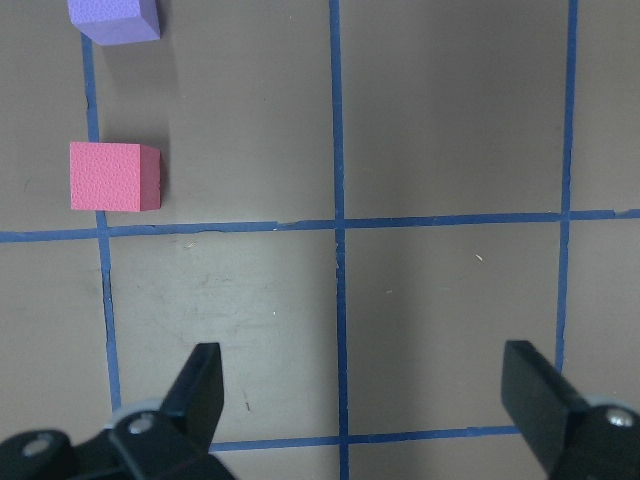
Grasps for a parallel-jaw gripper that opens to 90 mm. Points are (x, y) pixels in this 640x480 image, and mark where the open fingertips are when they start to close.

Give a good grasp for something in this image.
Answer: [[117, 221], [120, 131]]

